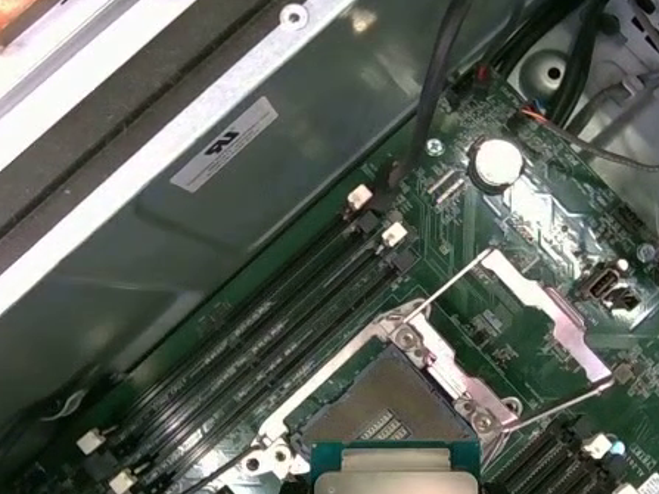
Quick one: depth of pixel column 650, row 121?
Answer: Roughly 25.8 cm from the viewpoint.
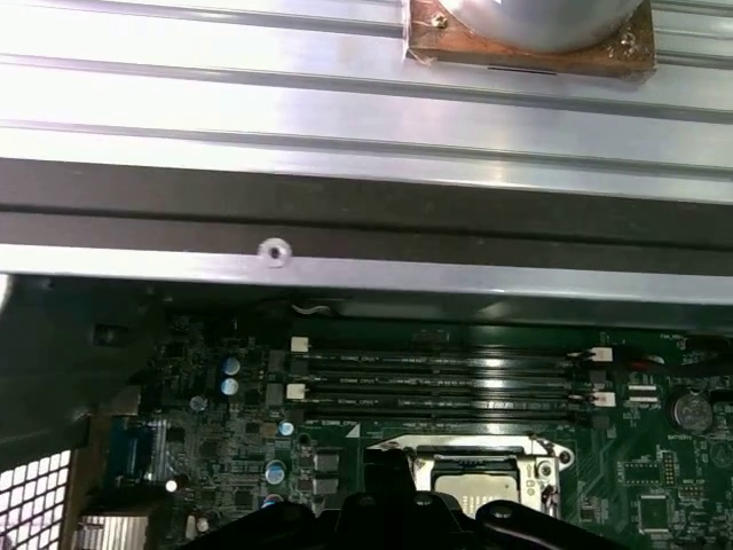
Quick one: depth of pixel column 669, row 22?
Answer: Roughly 29.3 cm from the viewpoint.
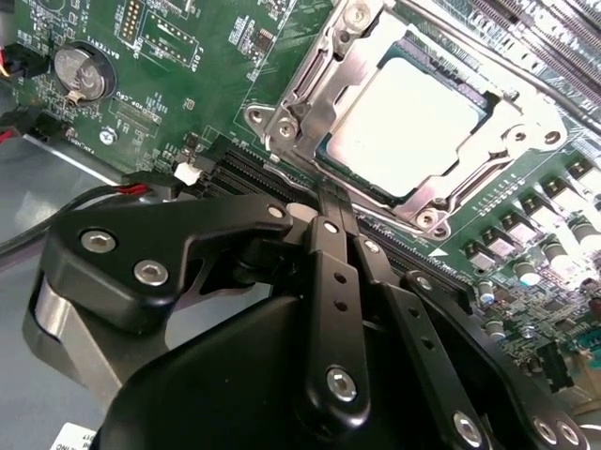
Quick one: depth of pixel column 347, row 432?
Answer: Roughly 6.0 cm from the viewpoint.
